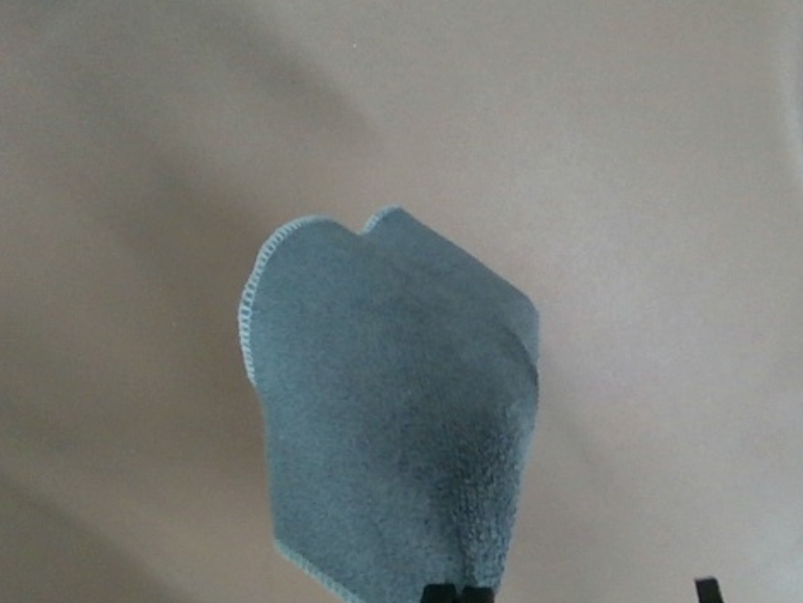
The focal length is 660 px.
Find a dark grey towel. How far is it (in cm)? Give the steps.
Location: (388, 349)
Opposite edges: (268, 437), (534, 408)
Size in the image = √((534 − 268)² + (437 − 408)²) = 268 px
Physical size ≈ 8.3 cm
Distance = focal length × physical size / size in the image = 660 × 8.3 / 268 = 20.4 cm
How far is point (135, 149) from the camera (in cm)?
46.7
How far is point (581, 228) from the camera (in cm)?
56.2
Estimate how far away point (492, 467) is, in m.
0.18
